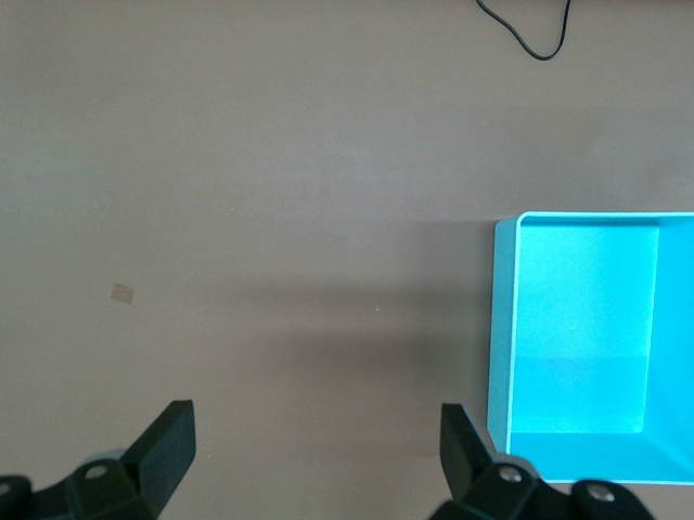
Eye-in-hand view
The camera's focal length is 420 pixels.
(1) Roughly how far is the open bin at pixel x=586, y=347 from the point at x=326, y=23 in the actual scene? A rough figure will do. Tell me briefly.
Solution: I'd say 0.56 metres.
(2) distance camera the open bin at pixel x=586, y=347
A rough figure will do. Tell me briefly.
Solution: I'd say 0.58 metres.
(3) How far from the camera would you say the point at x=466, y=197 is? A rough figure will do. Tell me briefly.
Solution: That's 0.56 metres.
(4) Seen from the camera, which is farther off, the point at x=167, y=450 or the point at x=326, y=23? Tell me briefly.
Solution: The point at x=326, y=23, it's more distant.
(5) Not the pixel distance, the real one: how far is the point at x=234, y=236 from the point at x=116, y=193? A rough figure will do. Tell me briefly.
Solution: Looks like 0.17 metres.
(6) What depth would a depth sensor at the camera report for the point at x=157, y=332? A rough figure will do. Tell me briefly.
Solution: Close to 0.58 metres.
